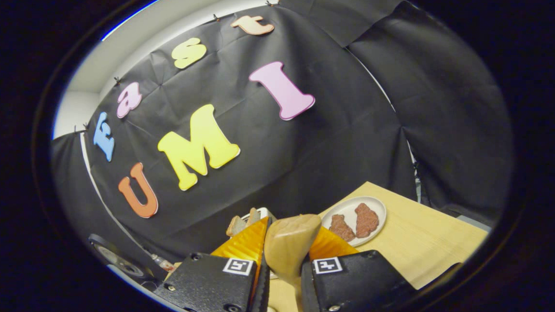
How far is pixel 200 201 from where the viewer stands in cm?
63.9

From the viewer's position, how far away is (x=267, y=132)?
635 millimetres

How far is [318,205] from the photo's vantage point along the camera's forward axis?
65.1 cm

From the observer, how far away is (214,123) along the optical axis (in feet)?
2.113

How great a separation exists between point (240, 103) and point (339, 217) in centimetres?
63.6

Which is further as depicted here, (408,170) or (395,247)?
(408,170)

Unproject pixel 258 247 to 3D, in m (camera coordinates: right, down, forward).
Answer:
(-0.013, 0.069, 0.087)

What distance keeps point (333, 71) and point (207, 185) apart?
0.846 m

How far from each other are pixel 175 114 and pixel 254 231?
2.540ft

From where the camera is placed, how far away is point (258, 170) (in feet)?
2.094

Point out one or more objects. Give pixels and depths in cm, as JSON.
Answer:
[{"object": "wooden spoon", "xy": [291, 247], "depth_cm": 6.9}]

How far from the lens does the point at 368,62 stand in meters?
0.536

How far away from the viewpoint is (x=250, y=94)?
63.5cm

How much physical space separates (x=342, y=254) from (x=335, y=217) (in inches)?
16.36

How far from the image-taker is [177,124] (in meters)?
0.632

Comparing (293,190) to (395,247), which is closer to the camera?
(395,247)

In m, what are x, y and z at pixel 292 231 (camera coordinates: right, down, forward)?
(0.007, 0.044, 0.071)

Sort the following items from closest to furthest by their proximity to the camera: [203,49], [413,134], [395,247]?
[395,247] → [413,134] → [203,49]
